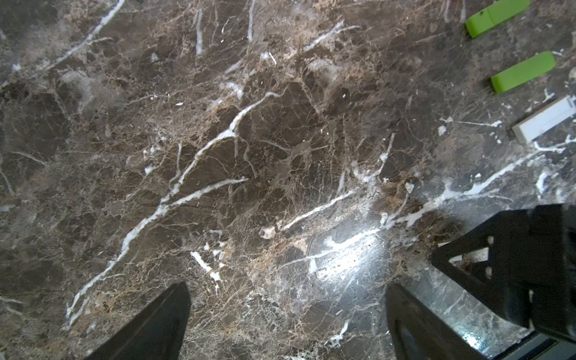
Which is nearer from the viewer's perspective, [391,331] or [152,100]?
[391,331]

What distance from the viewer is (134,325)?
6.9cm

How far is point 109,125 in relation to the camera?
20.3 cm

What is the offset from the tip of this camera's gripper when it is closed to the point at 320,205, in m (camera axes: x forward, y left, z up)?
(0.111, -0.036, 0.026)

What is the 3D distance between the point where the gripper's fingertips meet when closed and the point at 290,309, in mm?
135

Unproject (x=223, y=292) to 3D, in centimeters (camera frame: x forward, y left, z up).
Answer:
(20.7, 6.3, -10.8)

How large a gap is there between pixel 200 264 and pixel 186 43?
0.209 meters

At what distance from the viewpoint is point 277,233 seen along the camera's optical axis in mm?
206

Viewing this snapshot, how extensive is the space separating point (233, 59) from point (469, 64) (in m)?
0.239

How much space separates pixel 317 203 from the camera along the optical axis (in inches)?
8.10

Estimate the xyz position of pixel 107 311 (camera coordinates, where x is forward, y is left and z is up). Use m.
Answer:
(0.207, 0.183, -0.126)

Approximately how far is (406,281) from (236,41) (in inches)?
11.32

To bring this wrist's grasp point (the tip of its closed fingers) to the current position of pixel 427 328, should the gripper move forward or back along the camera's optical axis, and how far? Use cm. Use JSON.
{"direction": "back", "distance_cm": 2.8}

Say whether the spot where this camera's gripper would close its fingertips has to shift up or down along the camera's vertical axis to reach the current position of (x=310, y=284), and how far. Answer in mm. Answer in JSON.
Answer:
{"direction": "down", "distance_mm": 50}

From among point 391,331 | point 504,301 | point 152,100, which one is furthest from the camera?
point 152,100

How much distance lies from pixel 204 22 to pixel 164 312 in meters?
0.235

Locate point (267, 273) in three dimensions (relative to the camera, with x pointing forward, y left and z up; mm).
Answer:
(207, 18, -90)

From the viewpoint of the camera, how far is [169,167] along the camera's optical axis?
0.204 meters

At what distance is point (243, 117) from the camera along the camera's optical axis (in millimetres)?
204

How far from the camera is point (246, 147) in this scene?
0.670 feet

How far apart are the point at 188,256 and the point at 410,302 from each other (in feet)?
0.646

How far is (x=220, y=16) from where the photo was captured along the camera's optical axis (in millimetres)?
202

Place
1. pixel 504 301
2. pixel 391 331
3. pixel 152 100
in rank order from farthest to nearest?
pixel 152 100
pixel 504 301
pixel 391 331

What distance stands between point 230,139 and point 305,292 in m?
0.165

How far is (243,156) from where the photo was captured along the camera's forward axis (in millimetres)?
204

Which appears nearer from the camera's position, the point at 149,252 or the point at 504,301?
the point at 504,301

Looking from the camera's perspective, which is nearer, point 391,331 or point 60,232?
point 391,331
